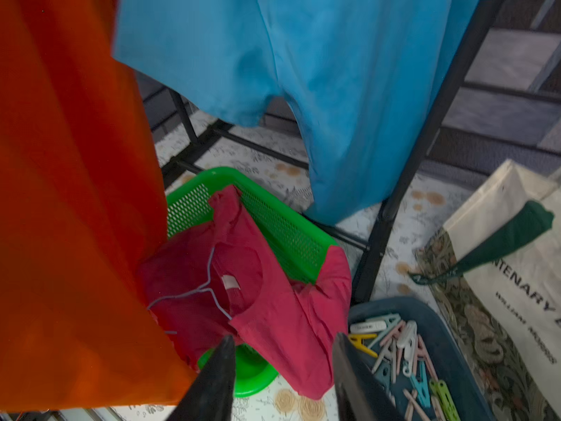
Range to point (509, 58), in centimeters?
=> about 43.9 centimeters
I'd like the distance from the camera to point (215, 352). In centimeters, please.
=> about 8.2 centimeters
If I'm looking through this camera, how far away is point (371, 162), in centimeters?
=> about 40.4 centimeters
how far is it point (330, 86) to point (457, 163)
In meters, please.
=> about 0.541 meters
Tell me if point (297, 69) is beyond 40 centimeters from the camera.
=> no
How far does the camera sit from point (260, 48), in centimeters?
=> about 20.8 centimeters
